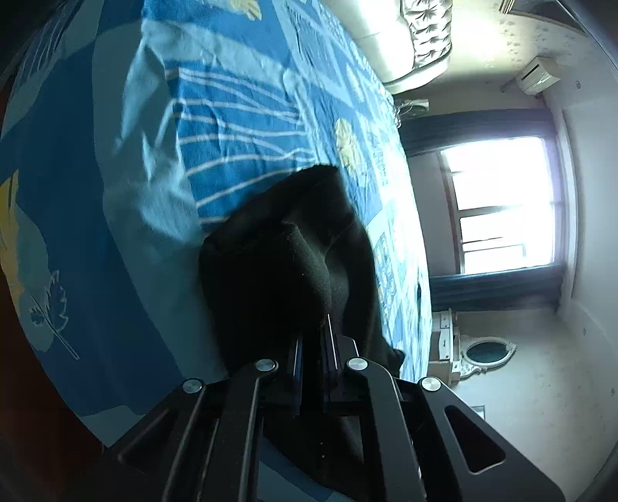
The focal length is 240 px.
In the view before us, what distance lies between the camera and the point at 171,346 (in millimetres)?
85

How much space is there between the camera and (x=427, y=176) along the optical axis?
2.676 m

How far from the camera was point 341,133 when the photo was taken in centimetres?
35.0

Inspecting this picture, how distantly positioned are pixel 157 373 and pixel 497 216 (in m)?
3.670

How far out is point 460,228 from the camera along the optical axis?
9.149ft

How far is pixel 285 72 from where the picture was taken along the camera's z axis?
0.668 feet

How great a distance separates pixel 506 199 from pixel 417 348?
2.949 meters

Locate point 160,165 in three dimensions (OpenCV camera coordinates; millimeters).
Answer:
(-64, -40, 80)

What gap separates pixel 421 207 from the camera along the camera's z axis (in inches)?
112.57

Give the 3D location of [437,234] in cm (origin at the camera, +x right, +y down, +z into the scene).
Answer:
(174.7, -32.7, 291.5)

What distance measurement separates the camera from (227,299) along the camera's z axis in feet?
0.335

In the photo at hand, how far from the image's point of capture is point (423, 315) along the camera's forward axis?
1.155 m

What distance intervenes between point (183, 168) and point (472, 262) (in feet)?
12.066

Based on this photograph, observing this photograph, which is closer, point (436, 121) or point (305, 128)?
point (305, 128)

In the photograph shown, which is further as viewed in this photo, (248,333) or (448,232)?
(448,232)

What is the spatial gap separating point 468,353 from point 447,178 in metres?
2.337

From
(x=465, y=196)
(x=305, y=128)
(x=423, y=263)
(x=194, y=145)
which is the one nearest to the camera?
(x=194, y=145)

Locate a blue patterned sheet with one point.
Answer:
(239, 116)
